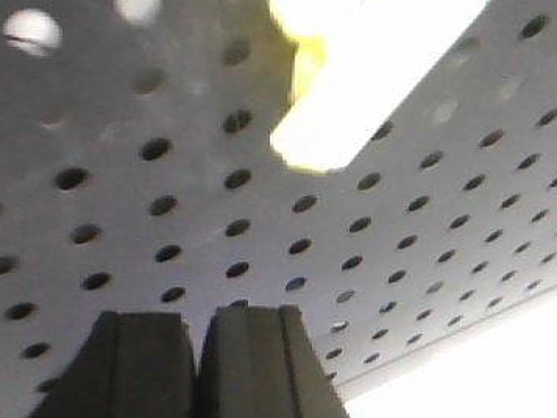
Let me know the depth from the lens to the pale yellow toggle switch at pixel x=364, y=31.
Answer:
5.0 in
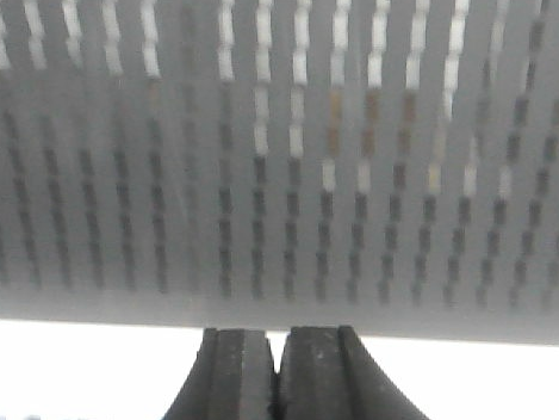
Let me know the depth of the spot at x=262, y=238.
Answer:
11.1 in
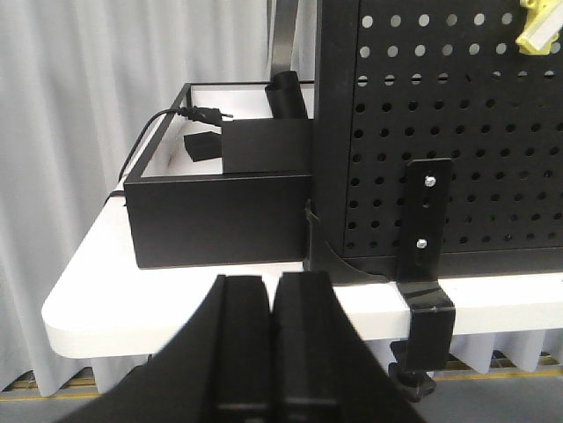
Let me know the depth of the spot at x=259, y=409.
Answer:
2.6 in
